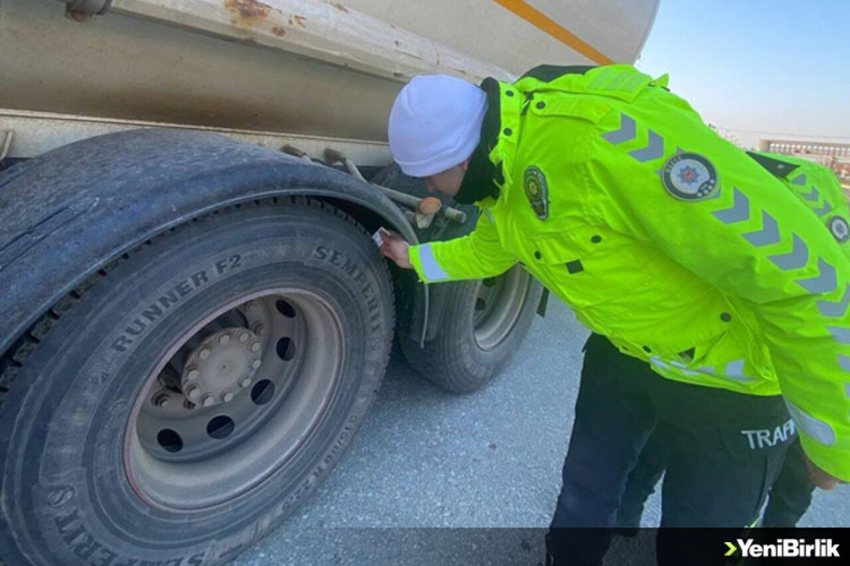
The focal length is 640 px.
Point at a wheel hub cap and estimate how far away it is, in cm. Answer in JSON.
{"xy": [221, 366], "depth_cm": 145.1}
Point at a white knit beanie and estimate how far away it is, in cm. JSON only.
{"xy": [435, 123], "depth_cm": 114.8}
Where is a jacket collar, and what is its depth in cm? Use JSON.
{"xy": [480, 156], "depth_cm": 116.1}
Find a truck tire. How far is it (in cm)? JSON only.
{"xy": [477, 332], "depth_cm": 228.6}
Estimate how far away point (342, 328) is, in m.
1.53
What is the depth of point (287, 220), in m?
1.34
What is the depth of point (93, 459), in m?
1.18
